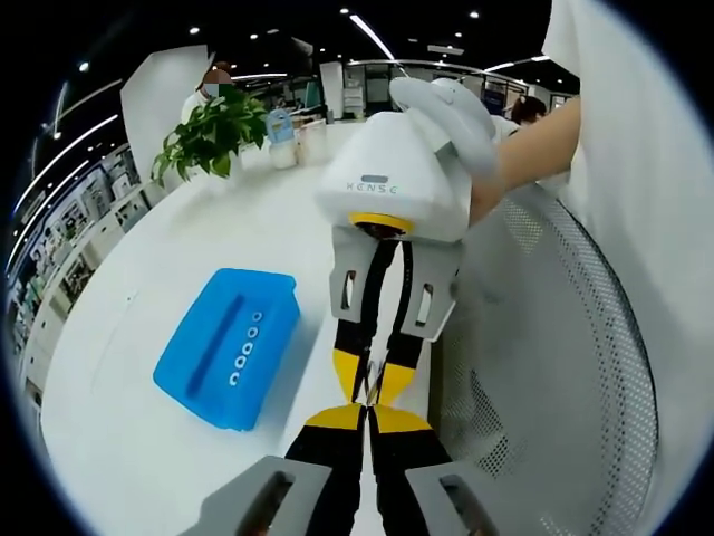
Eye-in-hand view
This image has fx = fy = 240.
**Question:** what's the real distance the point at (435,379) to the point at (397,214)
Use centimeters.
**Answer:** 21.0

**Question:** what's the real distance the point at (344,228) to the point at (192,212)
Use centimeters.
**Answer:** 67.7

**Question:** what's the real distance the point at (208,245) to the point at (547,294)
Use centimeters.
**Answer:** 55.8

**Question:** Next: the point at (192,212) or the point at (208,245), which is closer to the camera?
**Answer:** point at (208,245)

**Question:** Find the depth of the point at (344,228). Use centimeters.
**Answer:** 14.8

**Question:** depth of the point at (397,214)
Use centimeters.
**Answer:** 8.5

**Question:** the point at (547,294) vs the point at (425,201), which is further away
**Answer:** point at (547,294)

